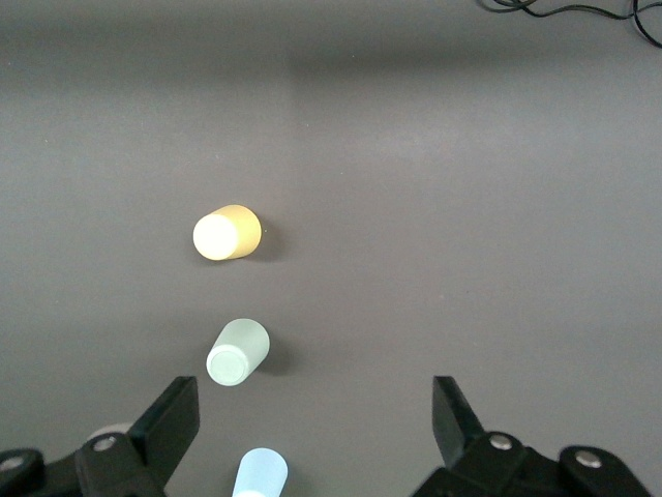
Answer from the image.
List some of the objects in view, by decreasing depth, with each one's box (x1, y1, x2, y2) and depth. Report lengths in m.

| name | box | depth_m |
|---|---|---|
| light blue cylinder | [232, 448, 288, 497] | 0.581 |
| light blue cylinder | [206, 318, 270, 386] | 0.525 |
| yellow cylinder | [193, 205, 262, 261] | 0.485 |

